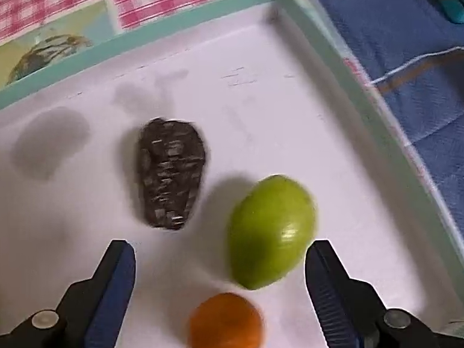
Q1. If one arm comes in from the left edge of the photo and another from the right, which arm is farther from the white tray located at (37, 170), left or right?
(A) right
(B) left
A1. (A) right

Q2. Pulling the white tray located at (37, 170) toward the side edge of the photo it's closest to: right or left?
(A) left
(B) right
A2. (A) left

